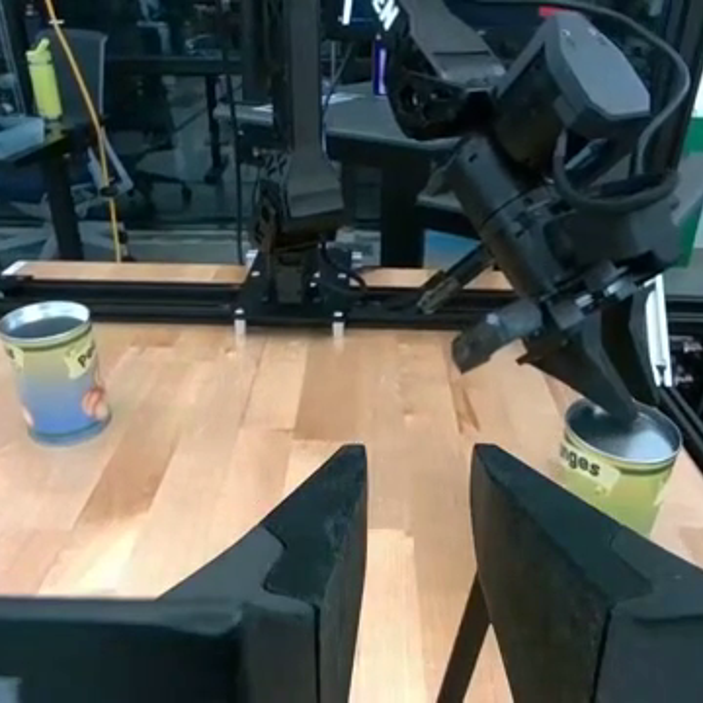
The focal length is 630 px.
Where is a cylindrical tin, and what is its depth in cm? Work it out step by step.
Location: (45, 329)
Edge pixels: (39, 303), (69, 442)
Span in pixels = sqrt((69 - 39)^2 + (442 - 303)^2) = 142 px
Physical span: about 11.5 cm
Distance = focal length * physical span / span in pixels = 630 * 11.5 / 142 = 51.0 cm
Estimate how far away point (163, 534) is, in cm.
43.3
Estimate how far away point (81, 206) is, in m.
2.588
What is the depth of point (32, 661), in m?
0.036
